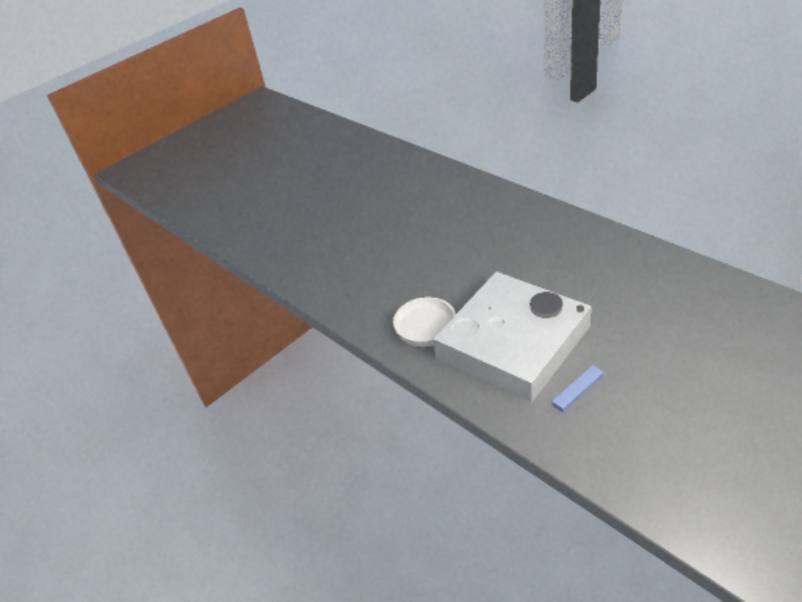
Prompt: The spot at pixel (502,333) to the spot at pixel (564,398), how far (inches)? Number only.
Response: 5.7

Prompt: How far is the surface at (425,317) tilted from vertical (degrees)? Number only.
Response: 90

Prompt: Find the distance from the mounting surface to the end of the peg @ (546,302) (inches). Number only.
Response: 0.4

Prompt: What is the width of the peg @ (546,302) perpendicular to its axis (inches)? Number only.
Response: 2.1

